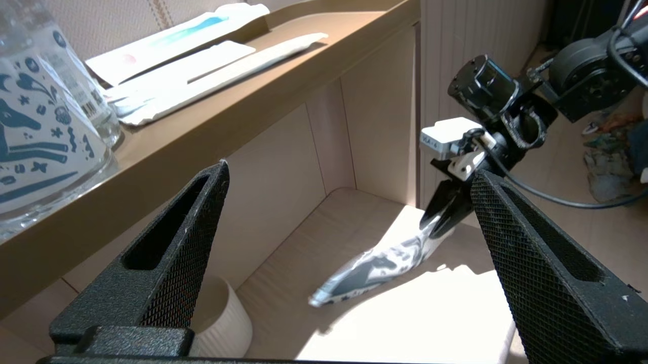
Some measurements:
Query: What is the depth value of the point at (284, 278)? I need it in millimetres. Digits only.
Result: 510
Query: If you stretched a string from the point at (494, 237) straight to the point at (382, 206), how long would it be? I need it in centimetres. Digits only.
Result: 49.1
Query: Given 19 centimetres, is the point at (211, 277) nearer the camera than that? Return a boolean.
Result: false
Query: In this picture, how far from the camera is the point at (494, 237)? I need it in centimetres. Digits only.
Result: 10.8
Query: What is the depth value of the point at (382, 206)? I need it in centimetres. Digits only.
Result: 59.6
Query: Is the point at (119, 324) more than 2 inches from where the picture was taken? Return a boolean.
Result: true
